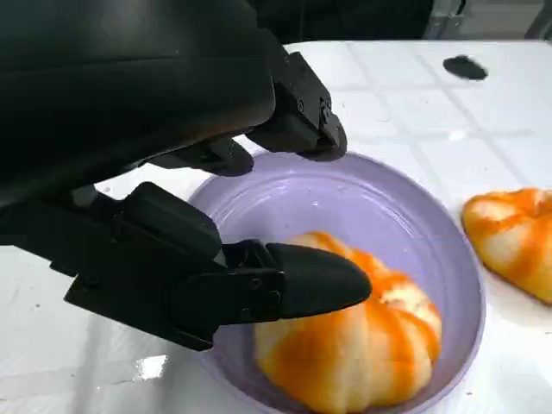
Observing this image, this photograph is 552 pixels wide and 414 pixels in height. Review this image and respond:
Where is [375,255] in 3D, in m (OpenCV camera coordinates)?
(0.067, 0.033, 0.239)

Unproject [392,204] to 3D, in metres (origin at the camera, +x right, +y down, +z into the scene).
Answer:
(0.087, -0.003, 0.262)

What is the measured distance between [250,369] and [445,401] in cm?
11.0

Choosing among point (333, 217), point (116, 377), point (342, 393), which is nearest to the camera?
point (342, 393)

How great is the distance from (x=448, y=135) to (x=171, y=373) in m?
0.328

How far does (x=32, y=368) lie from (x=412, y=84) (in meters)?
0.441

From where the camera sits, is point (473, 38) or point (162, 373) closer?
point (162, 373)

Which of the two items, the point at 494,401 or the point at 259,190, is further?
the point at 259,190

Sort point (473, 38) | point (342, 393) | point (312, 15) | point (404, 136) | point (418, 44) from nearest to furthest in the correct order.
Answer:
point (342, 393) < point (404, 136) < point (418, 44) < point (312, 15) < point (473, 38)

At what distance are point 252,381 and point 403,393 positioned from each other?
7.5cm

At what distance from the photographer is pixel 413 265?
23.4 centimetres

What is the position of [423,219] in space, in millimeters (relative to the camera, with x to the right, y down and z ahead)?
(105, 8, 248)

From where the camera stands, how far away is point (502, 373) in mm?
199

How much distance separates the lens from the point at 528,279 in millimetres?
222

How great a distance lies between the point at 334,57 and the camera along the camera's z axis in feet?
1.442

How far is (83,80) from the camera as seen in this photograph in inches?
2.19

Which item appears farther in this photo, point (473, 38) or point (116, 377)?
point (473, 38)

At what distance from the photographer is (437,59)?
45.7cm

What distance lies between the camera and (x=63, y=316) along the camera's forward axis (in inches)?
7.97

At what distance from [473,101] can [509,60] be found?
14.8 cm

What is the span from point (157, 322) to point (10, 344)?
16.1cm

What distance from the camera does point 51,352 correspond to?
0.189m

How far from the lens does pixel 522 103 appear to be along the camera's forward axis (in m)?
0.400
